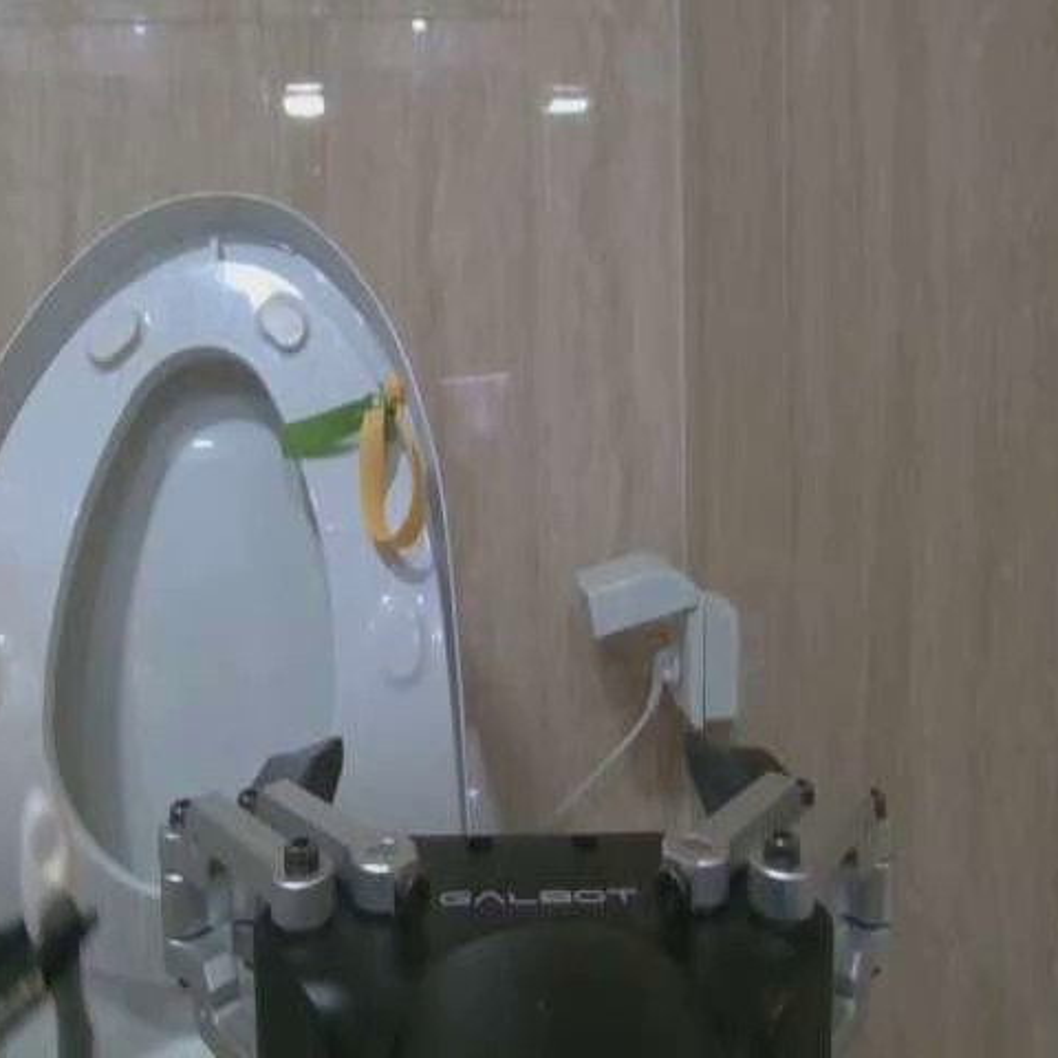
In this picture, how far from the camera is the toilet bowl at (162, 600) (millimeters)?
565 millimeters
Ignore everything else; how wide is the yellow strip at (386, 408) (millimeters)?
44 millimeters
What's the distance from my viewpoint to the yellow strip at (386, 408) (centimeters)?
51.8 centimeters
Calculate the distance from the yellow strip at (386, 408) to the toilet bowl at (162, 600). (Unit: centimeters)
22.1 centimeters
